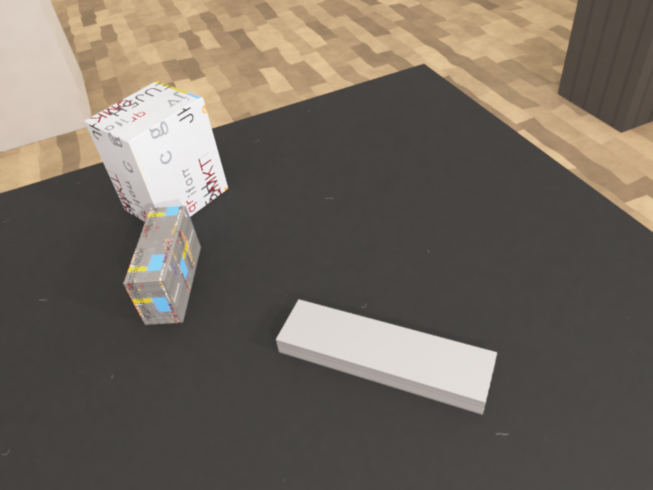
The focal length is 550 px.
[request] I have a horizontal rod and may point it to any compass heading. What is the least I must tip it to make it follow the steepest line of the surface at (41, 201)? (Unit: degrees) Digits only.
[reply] 0
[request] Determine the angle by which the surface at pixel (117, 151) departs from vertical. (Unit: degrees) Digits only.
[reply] 0
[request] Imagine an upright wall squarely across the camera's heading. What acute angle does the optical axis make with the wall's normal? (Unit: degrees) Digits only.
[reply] 44
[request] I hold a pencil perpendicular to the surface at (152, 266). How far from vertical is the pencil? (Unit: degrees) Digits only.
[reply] 0
